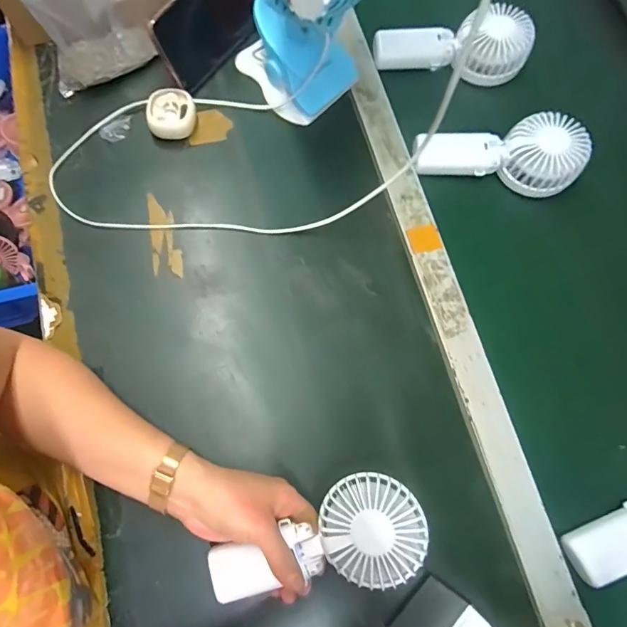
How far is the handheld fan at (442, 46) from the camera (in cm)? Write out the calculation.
Endpoints: (377, 68), (535, 31)
True span ≈ 19.8 cm
Apparent span = √((535 - 377)² + (68 - 31)²) = 162 px
Focal length ≈ 420 px
Depth = focal length × true span / apparent span = 420 × 19.8 / 162 = 51.3 cm
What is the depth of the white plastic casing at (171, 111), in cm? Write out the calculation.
Endpoints: (171, 88), (171, 140)
True span ≈ 6.2 cm
Apparent span = 140 - 88 = 52 px
Depth = focal length × true span / apparent span = 420 × 6.2 / 52 = 50.1 cm
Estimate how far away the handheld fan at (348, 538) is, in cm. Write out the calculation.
Endpoints: (208, 551), (429, 531)
True span ≈ 18.6 cm
Apparent span = √((429 - 208)² + (551 - 531)²) = 222 px
Depth = focal length × true span / apparent span = 420 × 18.6 / 222 = 35.2 cm
